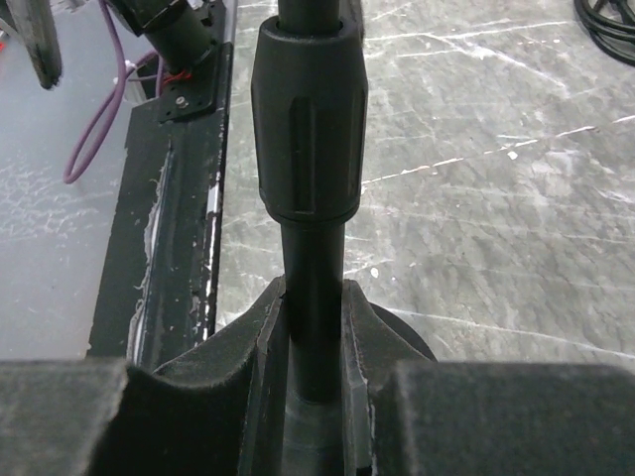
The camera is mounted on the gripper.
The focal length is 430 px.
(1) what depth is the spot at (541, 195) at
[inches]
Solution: 12 in
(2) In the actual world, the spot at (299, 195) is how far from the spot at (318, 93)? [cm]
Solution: 2 cm
